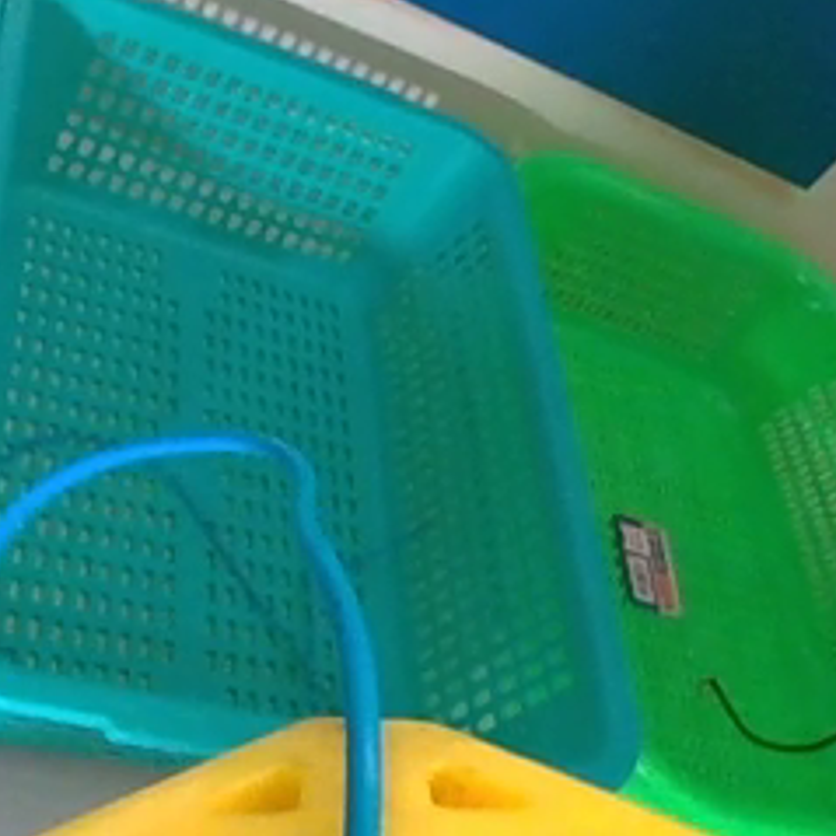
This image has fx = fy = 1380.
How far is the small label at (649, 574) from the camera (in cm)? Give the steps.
Physical size: about 5.0 cm
Edge pixels: (639, 519), (657, 611)
Size in pixels = sqrt((657 - 639)^2 + (611 - 519)^2) = 94 px
Depth = focal length * physical size / size in pixels = 1380 * 5.0 / 94 = 73.4 cm
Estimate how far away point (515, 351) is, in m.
0.615
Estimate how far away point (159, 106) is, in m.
0.653
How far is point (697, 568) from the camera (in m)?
0.730
